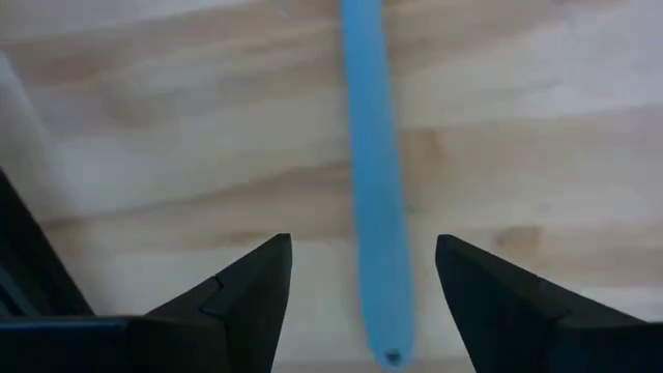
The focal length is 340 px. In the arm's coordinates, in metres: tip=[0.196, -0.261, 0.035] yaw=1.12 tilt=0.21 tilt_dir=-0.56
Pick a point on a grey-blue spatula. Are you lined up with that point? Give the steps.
Grey-blue spatula: pixel (375, 187)
Spot straight below the gripper: (361, 203)
Error right in the image ~ 0.005 m
Error up in the image ~ 0.008 m
Image right, in the arm's axes = (cos(yaw), sin(yaw)) = (cos(1.12), sin(1.12)) = (0.436, 0.900)
Image up, in the arm's axes = (-sin(yaw), cos(yaw)) = (-0.900, 0.436)
Move = error right * image right + error up * image up = 0.005 * (0.436, 0.900) + 0.008 * (-0.900, 0.436) = (-0.005, 0.008) m
Target = tip + move = (0.196, -0.261) + (-0.005, 0.008) = (0.191, -0.253) m
Length of the move = sqrt((-0.005)**2 + 0.008**2) = 0.009 m
Lined up (within 0.02 m)? 0.009 < 0.02, so yes
